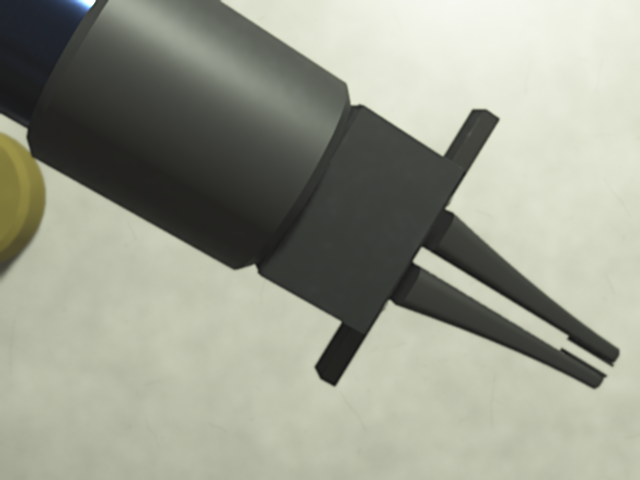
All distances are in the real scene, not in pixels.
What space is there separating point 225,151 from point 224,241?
0.084 ft

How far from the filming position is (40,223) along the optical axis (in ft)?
1.548

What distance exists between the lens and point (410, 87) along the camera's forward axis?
1.577ft

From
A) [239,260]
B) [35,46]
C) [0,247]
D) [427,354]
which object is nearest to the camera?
[35,46]

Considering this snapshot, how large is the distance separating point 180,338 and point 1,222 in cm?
12.3

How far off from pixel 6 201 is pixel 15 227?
0.050 ft

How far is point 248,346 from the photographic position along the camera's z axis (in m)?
0.476

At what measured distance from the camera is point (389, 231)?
20.7 centimetres

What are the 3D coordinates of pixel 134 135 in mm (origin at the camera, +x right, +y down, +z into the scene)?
(-44, -25, 184)

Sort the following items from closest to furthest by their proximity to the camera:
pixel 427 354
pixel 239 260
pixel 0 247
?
pixel 239 260 → pixel 0 247 → pixel 427 354

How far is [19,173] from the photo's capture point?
44.3 cm

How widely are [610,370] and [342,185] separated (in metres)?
0.337

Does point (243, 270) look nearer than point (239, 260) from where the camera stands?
No

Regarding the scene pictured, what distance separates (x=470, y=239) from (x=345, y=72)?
0.925 ft

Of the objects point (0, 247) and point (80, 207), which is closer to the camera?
point (0, 247)

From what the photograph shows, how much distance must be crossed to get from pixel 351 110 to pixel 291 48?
2.3cm

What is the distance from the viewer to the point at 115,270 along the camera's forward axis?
1.563ft

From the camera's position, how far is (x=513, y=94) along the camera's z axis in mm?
481

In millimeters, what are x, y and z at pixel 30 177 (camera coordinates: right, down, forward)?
(-166, -36, 450)

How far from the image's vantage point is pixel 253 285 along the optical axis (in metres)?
0.477

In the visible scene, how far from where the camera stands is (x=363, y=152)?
0.202 metres

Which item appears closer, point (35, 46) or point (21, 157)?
point (35, 46)

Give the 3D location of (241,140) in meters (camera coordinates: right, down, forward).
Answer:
(-0.019, -0.024, 0.187)
